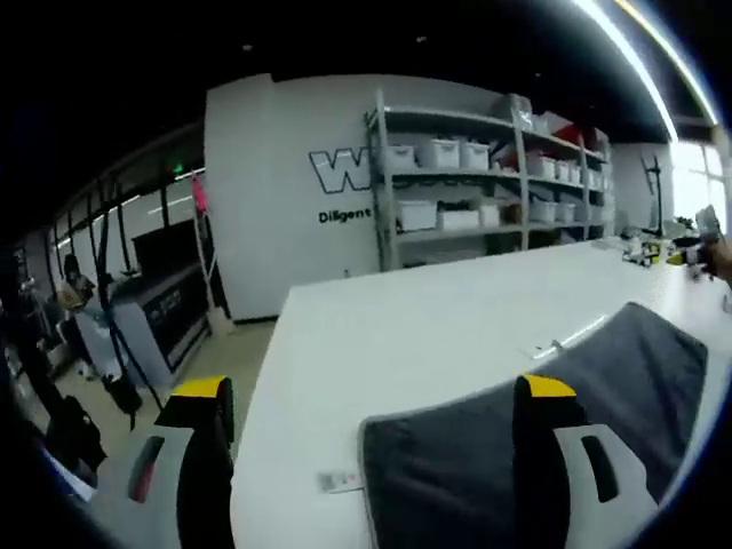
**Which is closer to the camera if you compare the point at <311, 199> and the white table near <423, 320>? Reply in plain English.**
The white table near <423, 320>, it seems.

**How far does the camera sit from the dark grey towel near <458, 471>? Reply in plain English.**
Roughly 16.7 cm from the viewpoint.

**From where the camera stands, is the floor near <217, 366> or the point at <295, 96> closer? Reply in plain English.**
The floor near <217, 366> sits closer.

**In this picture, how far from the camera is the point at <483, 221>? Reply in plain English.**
The depth is 239.9 cm.

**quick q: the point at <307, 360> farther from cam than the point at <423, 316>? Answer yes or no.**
no

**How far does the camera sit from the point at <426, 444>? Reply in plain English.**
Depth: 21.1 cm.

